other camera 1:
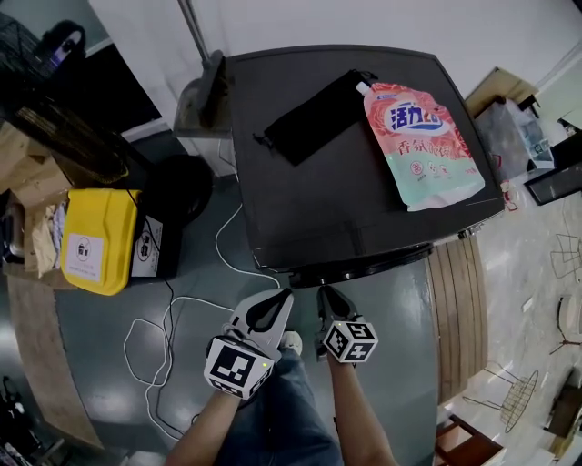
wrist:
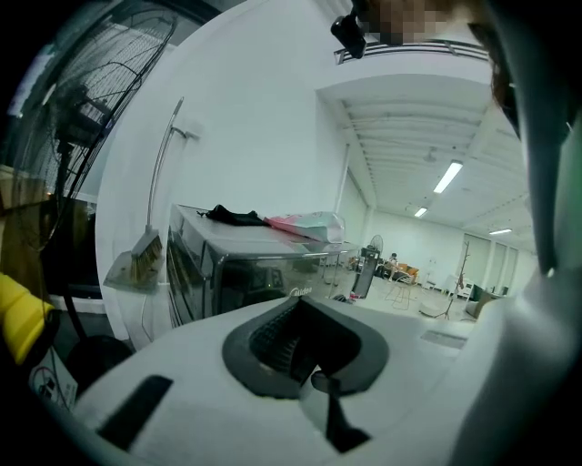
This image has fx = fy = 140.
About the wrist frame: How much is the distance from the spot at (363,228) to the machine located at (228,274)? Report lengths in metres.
5.58
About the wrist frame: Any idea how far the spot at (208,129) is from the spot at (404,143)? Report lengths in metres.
2.63
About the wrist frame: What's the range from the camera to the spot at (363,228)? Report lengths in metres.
4.97
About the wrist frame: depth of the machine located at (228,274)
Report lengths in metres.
0.10
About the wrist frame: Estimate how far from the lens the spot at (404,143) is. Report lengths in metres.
1.64
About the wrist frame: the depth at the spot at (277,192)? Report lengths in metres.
1.10
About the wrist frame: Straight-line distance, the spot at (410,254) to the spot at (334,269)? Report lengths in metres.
6.10
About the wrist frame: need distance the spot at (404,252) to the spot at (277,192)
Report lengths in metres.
5.70
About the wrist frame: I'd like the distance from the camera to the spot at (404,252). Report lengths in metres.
4.50
